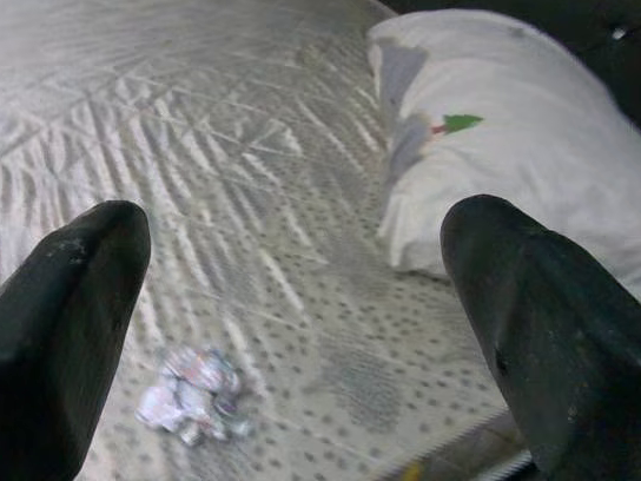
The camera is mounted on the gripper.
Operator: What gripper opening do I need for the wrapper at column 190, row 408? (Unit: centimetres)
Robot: 9.1 cm
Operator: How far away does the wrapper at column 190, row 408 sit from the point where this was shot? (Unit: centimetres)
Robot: 39.9 cm
